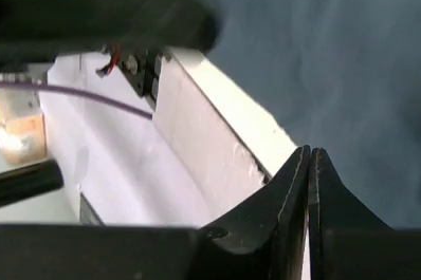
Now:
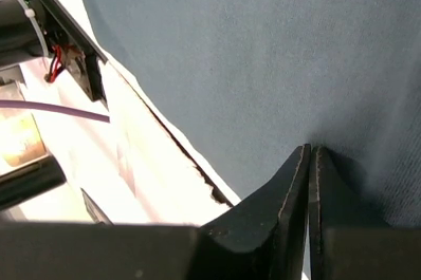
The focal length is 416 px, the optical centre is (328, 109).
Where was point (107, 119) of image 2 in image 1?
[149, 116]
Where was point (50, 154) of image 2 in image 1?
[51, 158]
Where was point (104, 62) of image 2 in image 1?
[168, 60]
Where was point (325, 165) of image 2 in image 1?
on the gripper
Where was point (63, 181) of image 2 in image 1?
[60, 186]
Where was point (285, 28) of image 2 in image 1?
[400, 22]
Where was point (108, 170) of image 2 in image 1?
[124, 172]
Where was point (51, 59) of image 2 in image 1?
[102, 57]
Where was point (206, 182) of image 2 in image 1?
[255, 172]
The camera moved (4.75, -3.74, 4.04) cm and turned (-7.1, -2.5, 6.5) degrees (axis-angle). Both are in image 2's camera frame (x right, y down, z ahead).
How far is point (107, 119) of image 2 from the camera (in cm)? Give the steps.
Same point in image 1: (149, 116)
Lens distortion: small
With the camera's turn undone = (149, 116) rotated by (7.1, 2.5, -6.5) degrees = (169, 84)
Disparity in x = 169 − 107 = 62 px
Pixels from centre = 169 − 328 = -159 px
Depth = (focal length × move right − pixels from centre × move ahead) ÷ disparity = (416 × 4.75 − (-159) × 4.04) ÷ 62 = (1976 − (-642.36)) ÷ 62 = 2618.36 ÷ 62 = 42.2 cm
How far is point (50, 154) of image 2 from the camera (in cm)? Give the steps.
Same point in image 1: (51, 158)
Lens distortion: small
With the camera's turn undone = (51, 158) rotated by (7.1, 2.5, -6.5) degrees = (83, 135)
Disparity in x = 83 − 50 = 33 px
Pixels from centre = 83 − 328 = -245 px
Depth = (focal length × move right − pixels from centre × move ahead) ÷ disparity = (416 × 4.75 − (-245) × 4.04) ÷ 33 = (1976 − (-989.8)) ÷ 33 = 2965.8 ÷ 33 = 89.9 cm
